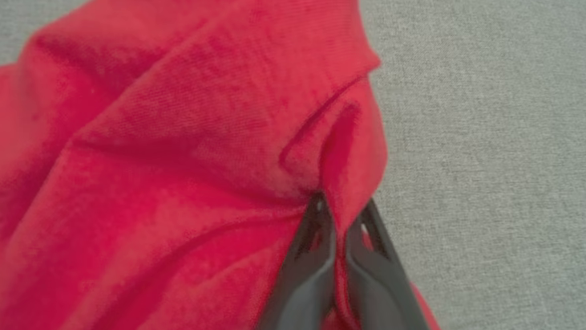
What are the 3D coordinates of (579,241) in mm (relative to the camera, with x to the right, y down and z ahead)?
(131, 35, 170)

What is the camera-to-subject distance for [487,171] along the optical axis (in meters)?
0.177

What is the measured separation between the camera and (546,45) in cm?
21.9

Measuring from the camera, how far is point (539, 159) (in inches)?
7.25

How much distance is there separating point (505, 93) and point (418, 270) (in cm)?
10.8

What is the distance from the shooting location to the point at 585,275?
0.541 ft

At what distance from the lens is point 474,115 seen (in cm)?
18.8

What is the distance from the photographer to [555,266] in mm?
164

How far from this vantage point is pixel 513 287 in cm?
15.8

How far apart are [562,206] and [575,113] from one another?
5.9 centimetres

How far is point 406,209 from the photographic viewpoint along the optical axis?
16.4 cm

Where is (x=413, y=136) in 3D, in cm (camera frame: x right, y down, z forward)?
(5.5, -1.3, 17.8)

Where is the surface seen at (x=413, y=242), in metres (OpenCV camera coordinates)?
(0.049, 0.032, 0.158)

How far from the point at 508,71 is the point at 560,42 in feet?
0.172

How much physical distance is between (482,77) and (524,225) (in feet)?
0.259

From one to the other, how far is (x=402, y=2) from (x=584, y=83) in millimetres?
115

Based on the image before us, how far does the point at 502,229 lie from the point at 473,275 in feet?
0.088

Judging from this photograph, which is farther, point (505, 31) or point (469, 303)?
point (505, 31)

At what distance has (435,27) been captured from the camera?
20.9 cm

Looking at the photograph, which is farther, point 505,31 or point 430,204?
point 505,31
